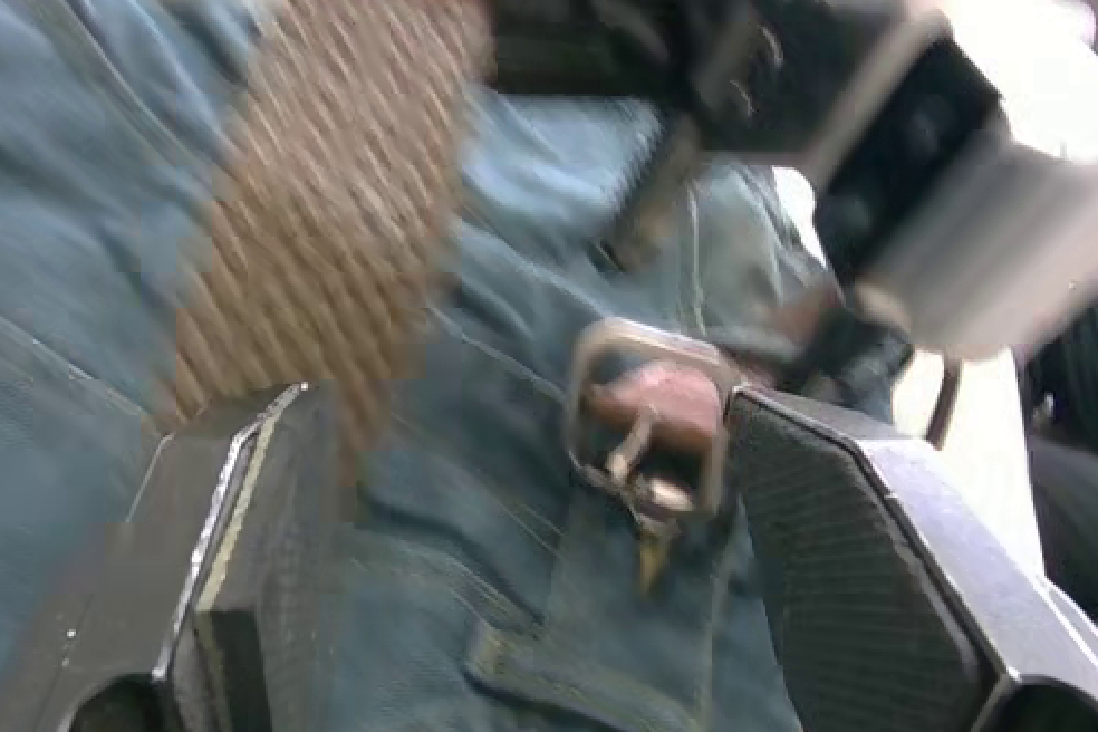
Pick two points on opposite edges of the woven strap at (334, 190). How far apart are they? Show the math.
True size ≈ 3.1 cm
Edge pixels: (228, 162), (446, 220)
Size in pixels = √((446 - 228)² + (220 - 162)²) = 226 px
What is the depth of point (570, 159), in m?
0.360
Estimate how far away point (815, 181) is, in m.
0.168
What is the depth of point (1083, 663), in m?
0.055
